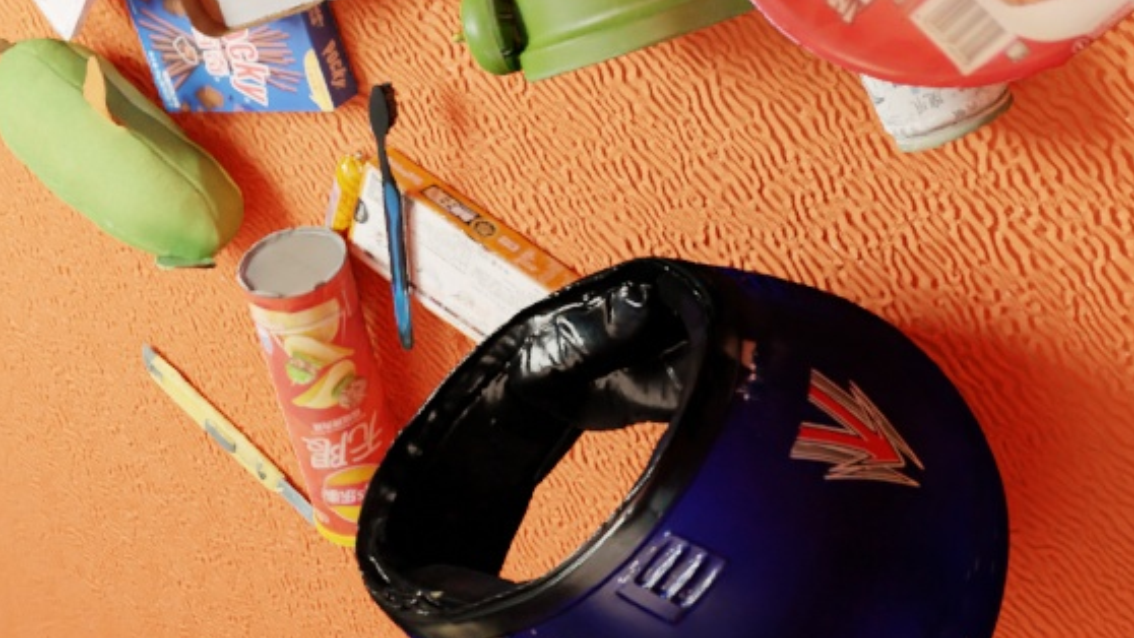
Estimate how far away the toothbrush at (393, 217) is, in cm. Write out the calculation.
Opposite edges: (379, 84), (403, 347)
Real size across the view ~ 15.6 cm
Apparent size = sqrt((403 - 379)**2 + (347 - 84)**2) = 264 px
Focal length ~ 1860 px
Distance from the camera = focal length * real size / apparent size = 1860 * 15.6 / 264 = 109.9 cm
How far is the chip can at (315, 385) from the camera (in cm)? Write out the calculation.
Opposite edges: (260, 239), (355, 531)
Real size across the view ~ 19.7 cm
Apparent size = sqrt((355 - 260)**2 + (531 - 239)**2) = 307 px
Distance from the camera = focal length * real size / apparent size = 1860 * 19.7 / 307 = 119.4 cm
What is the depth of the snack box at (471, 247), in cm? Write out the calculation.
Opposite edges: (357, 162), (543, 299)
Real size across the view ~ 13.7 cm
Apparent size = sqrt((543 - 357)**2 + (299 - 162)**2) = 231 px
Distance from the camera = focal length * real size / apparent size = 1860 * 13.7 / 231 = 110.3 cm
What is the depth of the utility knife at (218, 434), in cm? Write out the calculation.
Opposite edges: (141, 352), (315, 521)
Real size across the view ~ 17.9 cm
Apparent size = sqrt((315 - 141)**2 + (521 - 352)**2) = 243 px
Distance from the camera = focal length * real size / apparent size = 1860 * 17.9 / 243 = 137.0 cm
